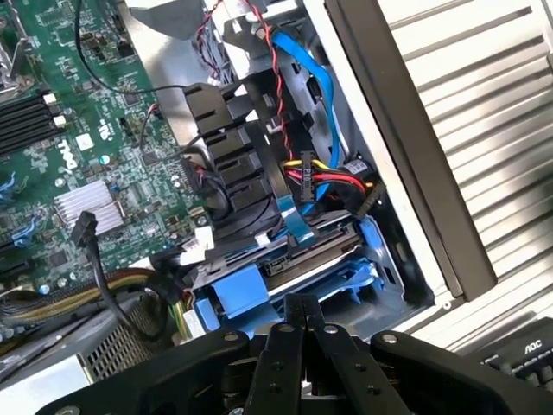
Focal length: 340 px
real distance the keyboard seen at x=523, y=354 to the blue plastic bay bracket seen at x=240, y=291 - 0.354 metres
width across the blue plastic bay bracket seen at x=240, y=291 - 0.026 metres
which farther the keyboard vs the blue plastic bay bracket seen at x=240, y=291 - the keyboard
